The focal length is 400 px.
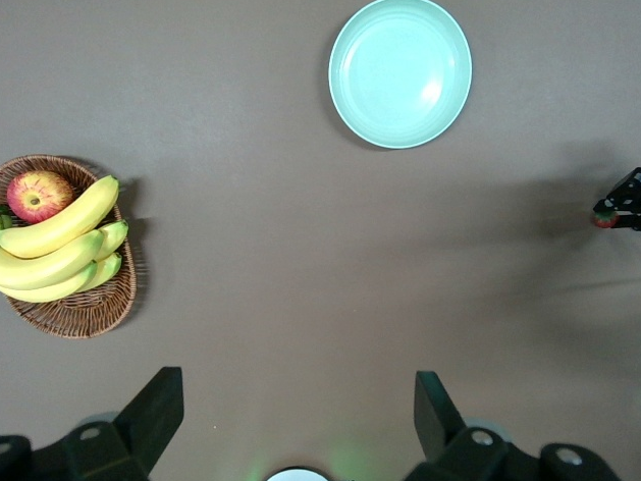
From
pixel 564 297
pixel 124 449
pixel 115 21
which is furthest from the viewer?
pixel 564 297

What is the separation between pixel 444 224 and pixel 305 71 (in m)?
0.309

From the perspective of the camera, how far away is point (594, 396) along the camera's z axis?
0.690m

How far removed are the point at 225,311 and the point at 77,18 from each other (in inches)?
18.25

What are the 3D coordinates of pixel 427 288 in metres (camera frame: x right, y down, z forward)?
(0.173, 0.079, 0.638)

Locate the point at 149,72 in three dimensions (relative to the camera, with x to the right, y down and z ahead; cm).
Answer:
(-24.1, -23.6, 55.7)

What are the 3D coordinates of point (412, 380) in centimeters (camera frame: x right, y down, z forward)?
(15.8, 24.1, 67.4)

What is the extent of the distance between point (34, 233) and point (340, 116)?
0.438m

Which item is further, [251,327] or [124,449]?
[251,327]

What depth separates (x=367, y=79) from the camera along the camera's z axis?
22.18 inches

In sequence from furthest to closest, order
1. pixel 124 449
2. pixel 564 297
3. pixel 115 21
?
pixel 564 297
pixel 115 21
pixel 124 449

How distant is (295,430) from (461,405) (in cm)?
29.6

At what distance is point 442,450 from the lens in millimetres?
111

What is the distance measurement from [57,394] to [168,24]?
62.0 cm

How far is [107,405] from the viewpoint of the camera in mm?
674

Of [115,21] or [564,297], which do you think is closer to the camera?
[115,21]

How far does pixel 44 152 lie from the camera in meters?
0.577

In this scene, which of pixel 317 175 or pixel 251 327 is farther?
pixel 251 327

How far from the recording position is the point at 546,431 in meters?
0.703

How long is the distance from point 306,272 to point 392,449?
0.370 m

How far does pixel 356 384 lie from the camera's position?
2.212 feet

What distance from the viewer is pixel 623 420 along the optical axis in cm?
70.2

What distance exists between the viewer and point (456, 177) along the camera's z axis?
1.964 feet
